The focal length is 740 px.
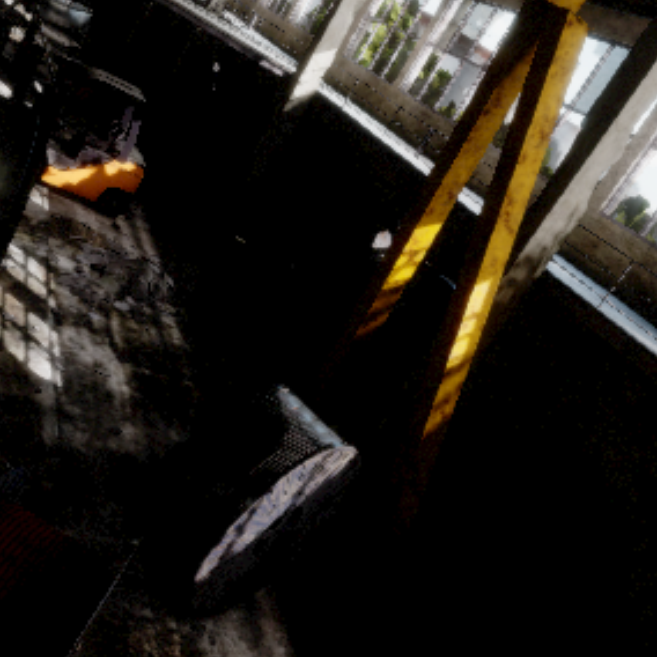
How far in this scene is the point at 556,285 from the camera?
30.6ft

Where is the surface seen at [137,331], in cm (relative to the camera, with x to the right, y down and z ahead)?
(-289, 6, 1117)

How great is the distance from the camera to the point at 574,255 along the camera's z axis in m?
12.4

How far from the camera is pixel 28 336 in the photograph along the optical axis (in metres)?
9.42

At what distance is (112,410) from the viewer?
29.6 ft

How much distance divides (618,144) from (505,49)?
1845mm

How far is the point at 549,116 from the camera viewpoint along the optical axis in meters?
7.51

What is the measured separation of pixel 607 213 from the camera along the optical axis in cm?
1240

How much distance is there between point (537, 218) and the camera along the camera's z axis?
898 cm

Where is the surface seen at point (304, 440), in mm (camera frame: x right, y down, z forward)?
(-216, 980, 6438)

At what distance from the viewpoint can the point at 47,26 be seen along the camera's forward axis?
29.5m

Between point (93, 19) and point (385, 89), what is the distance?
22820 mm

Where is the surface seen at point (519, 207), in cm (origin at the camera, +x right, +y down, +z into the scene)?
(198, -126, 774)

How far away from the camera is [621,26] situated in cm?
1321

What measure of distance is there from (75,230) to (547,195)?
834 centimetres
